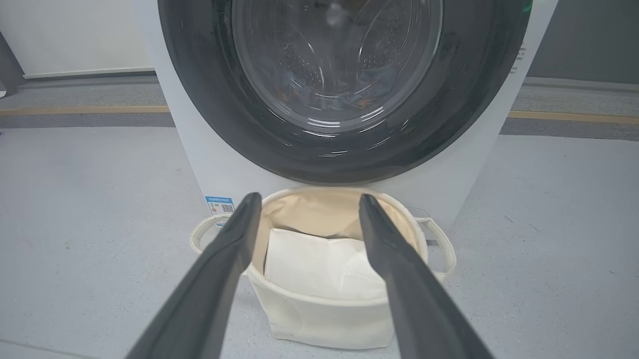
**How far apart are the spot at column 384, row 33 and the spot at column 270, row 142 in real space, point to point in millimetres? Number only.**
258

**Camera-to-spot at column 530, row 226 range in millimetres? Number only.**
689

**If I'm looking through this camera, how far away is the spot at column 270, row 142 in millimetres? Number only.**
434

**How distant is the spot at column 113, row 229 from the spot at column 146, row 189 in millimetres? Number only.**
185

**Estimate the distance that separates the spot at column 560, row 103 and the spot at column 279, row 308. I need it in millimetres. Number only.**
1458

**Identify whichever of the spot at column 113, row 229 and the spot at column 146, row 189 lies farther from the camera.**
spot at column 146, row 189

